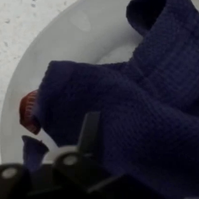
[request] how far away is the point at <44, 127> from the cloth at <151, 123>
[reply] Roughly 73 millimeters.
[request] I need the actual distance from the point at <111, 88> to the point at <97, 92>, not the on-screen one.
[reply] Roughly 11 millimeters.
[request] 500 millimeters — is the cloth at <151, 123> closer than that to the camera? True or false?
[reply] True.
